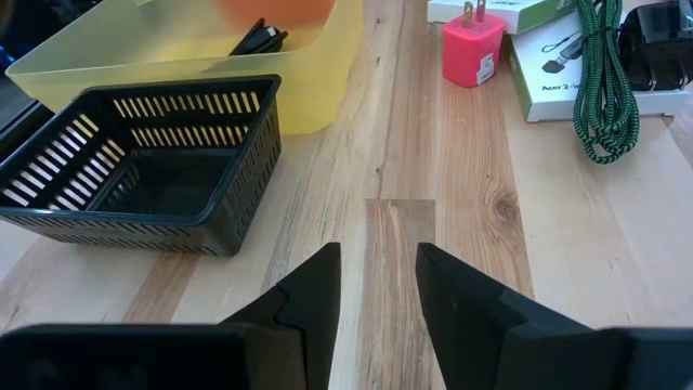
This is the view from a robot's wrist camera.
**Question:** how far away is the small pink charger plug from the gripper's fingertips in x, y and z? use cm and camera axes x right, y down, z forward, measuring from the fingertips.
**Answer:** (7.3, -12.9, 12.5)

